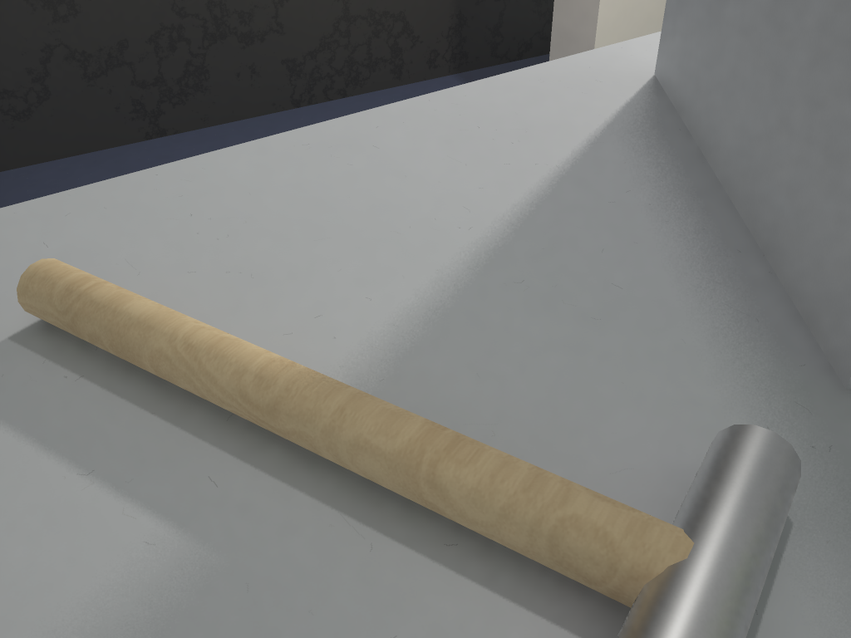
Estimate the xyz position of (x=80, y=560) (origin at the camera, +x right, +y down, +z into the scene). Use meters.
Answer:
(-0.101, 0.071, 0.232)

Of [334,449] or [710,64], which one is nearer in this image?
[334,449]

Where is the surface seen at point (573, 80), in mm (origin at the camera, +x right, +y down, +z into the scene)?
(106, -171, 568)

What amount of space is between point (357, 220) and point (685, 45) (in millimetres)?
254

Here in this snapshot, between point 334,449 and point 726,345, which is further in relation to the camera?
point 726,345

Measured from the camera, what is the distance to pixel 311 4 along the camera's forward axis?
2.873 meters

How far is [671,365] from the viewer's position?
0.997 ft

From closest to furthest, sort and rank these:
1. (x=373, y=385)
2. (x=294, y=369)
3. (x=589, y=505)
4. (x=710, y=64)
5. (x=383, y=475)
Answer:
(x=589, y=505) < (x=383, y=475) < (x=294, y=369) < (x=373, y=385) < (x=710, y=64)

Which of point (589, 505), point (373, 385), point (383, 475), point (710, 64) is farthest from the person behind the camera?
point (710, 64)

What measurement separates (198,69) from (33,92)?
0.537 m

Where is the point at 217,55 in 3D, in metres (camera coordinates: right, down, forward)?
(-0.731, -0.926, 2.784)

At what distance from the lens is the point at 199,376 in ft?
0.891

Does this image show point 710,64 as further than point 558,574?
Yes

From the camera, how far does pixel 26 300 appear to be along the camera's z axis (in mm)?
315

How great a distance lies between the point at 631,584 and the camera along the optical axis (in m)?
0.204

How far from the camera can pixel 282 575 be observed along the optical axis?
227 millimetres

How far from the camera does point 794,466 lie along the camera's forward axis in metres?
0.233

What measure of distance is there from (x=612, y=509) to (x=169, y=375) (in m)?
0.160

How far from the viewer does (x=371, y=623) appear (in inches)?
8.45

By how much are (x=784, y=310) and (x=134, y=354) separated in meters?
0.261

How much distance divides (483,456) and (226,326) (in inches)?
5.61

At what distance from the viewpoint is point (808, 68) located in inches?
12.84

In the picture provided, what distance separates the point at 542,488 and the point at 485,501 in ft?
0.053
